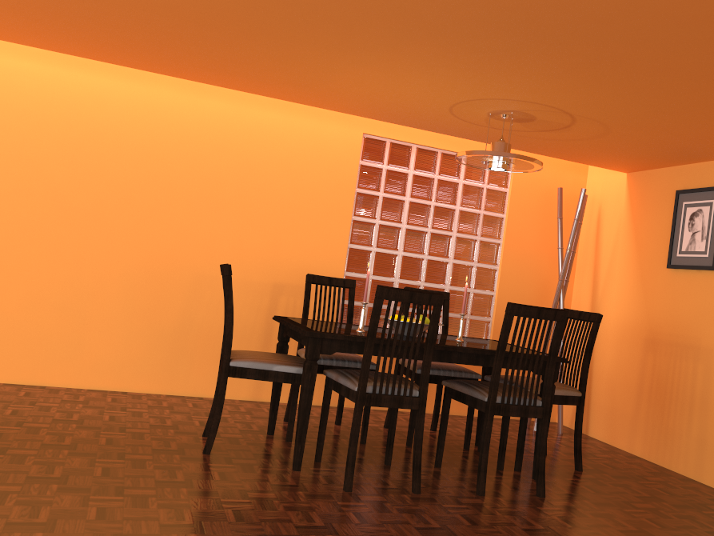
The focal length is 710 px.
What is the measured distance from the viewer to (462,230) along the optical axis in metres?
4.67

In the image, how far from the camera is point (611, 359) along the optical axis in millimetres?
4446

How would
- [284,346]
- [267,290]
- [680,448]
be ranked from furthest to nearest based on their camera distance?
[267,290] > [680,448] > [284,346]

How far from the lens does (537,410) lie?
3.01m

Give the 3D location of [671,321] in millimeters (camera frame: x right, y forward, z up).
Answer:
(1788, 3995, -303)

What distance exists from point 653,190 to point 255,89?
245 centimetres

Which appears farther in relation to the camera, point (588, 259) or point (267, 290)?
point (588, 259)

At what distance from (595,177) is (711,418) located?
186cm

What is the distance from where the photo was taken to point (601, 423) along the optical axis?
14.6 feet

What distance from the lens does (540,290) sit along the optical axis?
15.9 feet

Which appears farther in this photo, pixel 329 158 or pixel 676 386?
pixel 329 158

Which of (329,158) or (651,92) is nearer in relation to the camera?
(651,92)

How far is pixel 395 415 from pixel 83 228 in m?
2.05

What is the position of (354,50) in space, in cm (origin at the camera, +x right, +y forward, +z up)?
(-1, 282, 87)

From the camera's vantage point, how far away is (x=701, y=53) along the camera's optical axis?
7.63 ft

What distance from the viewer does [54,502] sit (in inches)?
88.3

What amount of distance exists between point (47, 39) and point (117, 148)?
0.80 m

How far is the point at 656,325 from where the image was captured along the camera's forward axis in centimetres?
410

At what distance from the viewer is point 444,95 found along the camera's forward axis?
3.29m

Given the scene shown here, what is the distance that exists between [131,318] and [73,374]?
0.43 meters

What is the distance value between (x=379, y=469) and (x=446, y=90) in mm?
1717

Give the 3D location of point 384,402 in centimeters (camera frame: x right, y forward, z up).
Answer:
(11, 280, -53)

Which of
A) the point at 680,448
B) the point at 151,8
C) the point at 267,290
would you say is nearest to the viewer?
the point at 151,8
